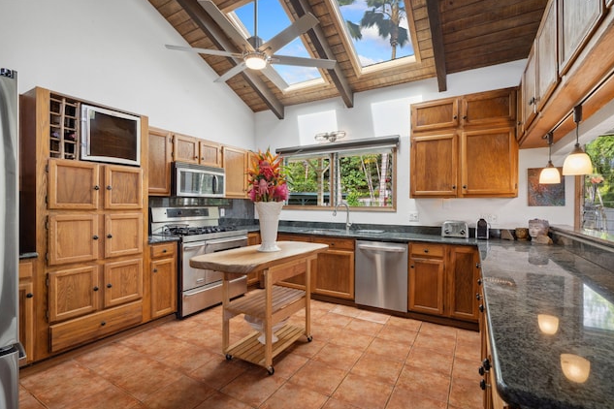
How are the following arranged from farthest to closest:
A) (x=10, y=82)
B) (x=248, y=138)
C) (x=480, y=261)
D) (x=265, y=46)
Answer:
(x=248, y=138)
(x=265, y=46)
(x=480, y=261)
(x=10, y=82)

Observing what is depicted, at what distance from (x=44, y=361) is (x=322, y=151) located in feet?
12.6

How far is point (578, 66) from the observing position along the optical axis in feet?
4.25

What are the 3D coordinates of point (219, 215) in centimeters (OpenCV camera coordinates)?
(-134, 17, 447)

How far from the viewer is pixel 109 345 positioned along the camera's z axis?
104 inches

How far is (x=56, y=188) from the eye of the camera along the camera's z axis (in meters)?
2.30

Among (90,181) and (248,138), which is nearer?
(90,181)

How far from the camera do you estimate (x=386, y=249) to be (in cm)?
336

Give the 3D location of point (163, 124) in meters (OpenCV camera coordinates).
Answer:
(-1.85, -1.03, 3.73)

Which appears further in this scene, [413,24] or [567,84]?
[413,24]

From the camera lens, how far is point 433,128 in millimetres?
3375

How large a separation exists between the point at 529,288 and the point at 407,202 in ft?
8.60

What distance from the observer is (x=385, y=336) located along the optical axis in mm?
2842

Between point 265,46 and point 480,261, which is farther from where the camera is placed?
point 265,46

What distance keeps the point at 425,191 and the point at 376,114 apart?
1374 millimetres

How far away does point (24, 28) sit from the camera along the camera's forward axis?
8.37 ft

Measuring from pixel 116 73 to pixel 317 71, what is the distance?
2.50m

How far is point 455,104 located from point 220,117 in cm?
329

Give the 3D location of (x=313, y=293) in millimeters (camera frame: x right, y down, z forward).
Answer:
(91, 1186, 3885)

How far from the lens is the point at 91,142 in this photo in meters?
2.55

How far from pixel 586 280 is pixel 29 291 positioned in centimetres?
356

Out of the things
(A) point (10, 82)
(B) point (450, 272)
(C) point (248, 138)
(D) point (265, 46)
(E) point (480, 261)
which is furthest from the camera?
(C) point (248, 138)

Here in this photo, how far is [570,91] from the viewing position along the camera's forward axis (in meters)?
1.56
